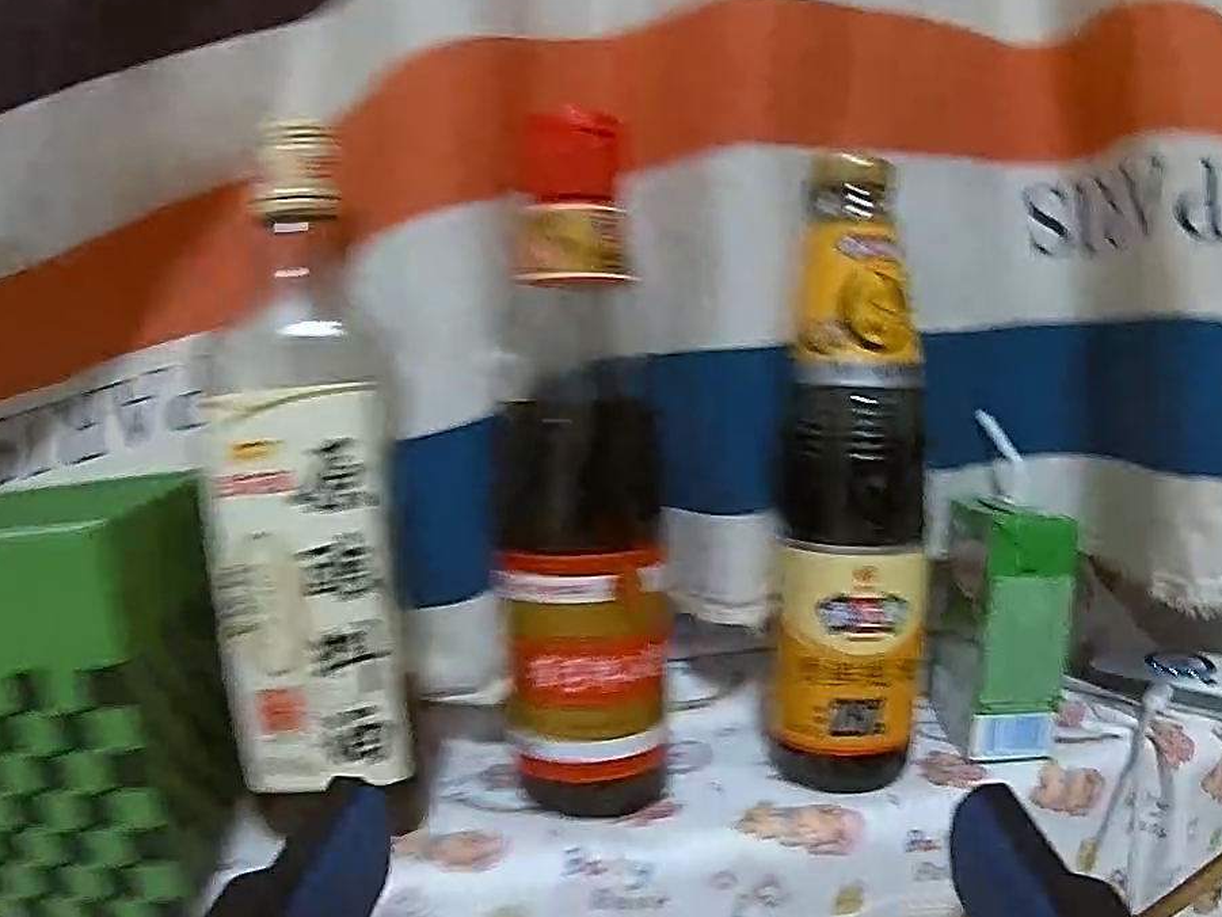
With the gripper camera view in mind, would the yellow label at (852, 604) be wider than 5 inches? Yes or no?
No.
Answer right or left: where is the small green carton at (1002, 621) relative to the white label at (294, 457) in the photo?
right
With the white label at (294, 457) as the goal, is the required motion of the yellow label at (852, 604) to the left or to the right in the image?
left
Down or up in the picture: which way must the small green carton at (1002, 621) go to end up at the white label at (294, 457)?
up
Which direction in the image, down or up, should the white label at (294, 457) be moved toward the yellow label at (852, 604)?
down
